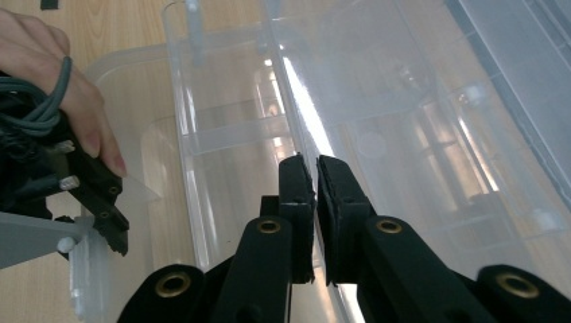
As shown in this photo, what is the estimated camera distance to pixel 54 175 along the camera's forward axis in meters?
0.129

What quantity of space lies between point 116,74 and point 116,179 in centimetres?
11.9

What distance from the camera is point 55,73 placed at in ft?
0.449

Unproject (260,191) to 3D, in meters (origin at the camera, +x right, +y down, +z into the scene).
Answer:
(-0.026, 0.033, 0.319)

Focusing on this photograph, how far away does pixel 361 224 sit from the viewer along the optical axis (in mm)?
76

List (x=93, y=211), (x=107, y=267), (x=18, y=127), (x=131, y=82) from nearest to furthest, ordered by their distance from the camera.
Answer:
(x=18, y=127), (x=93, y=211), (x=107, y=267), (x=131, y=82)

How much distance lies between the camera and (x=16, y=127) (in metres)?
0.123

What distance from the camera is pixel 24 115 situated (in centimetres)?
12.9

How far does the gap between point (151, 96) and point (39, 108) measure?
18.4cm

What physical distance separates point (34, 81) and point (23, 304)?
243mm

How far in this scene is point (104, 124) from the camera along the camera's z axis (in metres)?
0.169

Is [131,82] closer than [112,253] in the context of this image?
No

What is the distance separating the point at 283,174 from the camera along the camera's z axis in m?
0.094

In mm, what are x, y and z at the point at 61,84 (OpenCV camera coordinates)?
(-94, -32, 122)

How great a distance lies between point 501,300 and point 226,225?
0.897ft

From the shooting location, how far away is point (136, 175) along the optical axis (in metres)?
0.304

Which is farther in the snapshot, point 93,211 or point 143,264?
point 143,264

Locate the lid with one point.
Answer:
[431, 121]
